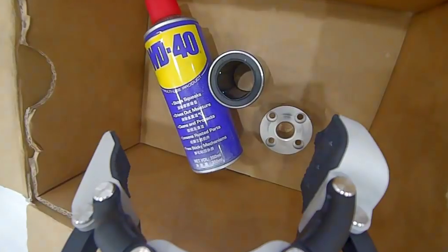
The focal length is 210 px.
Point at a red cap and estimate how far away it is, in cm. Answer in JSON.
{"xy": [161, 3], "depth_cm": 19.5}
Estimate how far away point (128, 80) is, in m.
0.260
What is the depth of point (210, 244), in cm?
17.0
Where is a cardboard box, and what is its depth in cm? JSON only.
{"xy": [375, 11], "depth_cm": 19.6}
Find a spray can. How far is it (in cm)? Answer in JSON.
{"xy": [176, 48], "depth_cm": 19.2}
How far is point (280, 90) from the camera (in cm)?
24.1
